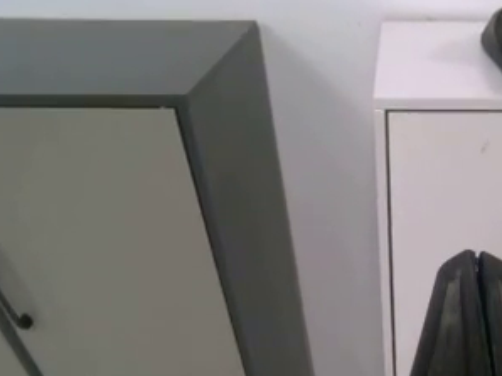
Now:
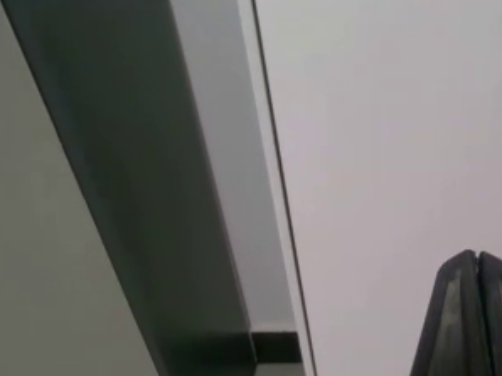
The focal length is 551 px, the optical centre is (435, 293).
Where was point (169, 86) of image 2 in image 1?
[279, 172]
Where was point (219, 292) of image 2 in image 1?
[298, 355]
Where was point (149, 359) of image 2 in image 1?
out of view
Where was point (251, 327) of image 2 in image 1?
out of view
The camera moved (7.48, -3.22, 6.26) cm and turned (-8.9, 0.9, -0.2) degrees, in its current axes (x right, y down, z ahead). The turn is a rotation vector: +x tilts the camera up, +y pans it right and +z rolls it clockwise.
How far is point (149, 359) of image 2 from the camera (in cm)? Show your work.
Match in image 1: out of view, so can't triangulate
Depth by eye ~ 53.6 cm
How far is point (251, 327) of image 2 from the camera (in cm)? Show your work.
Match in image 1: out of view, so can't triangulate
Depth by eye ~ 83.3 cm
